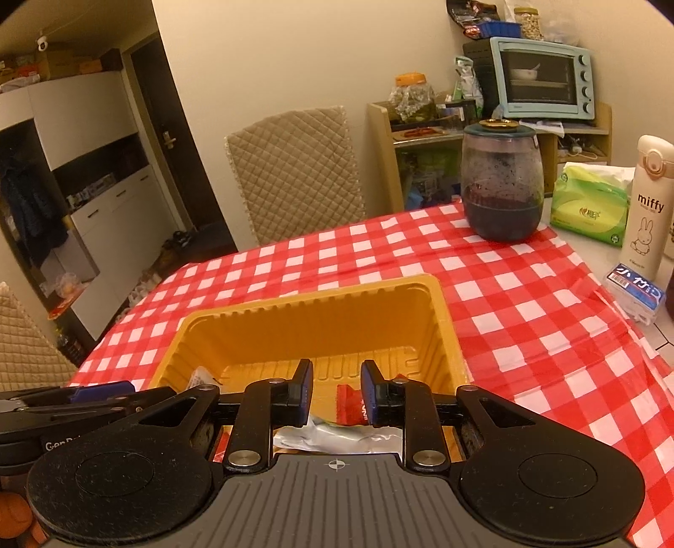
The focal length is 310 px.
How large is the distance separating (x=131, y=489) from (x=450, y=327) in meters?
0.22

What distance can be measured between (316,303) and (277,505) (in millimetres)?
256

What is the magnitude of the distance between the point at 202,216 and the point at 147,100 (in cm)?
142.0

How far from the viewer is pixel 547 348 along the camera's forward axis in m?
0.25

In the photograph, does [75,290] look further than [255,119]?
Yes

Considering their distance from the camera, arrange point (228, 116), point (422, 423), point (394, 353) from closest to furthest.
1. point (422, 423)
2. point (394, 353)
3. point (228, 116)

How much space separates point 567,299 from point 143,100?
3461 mm

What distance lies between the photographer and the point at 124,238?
2.12m

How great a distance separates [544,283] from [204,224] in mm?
3295

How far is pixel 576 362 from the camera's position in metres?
0.23

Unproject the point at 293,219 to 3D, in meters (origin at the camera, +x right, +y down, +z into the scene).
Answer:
(-0.157, -0.260, 1.120)

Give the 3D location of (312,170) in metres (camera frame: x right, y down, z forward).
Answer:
(-0.084, -0.420, 1.035)

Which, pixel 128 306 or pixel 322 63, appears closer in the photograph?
pixel 322 63

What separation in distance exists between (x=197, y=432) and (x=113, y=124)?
3.09 m

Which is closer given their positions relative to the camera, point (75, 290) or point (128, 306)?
point (75, 290)

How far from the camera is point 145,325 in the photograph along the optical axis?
45.4 cm

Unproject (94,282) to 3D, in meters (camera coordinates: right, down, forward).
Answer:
(-1.724, -0.065, 1.755)

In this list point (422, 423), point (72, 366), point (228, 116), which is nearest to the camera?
point (422, 423)

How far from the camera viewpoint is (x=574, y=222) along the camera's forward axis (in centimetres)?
37.7

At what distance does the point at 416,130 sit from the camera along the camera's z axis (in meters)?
0.88

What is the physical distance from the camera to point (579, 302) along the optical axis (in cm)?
27.8

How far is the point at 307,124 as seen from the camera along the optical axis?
95.9cm

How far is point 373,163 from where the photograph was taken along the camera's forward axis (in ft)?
4.00
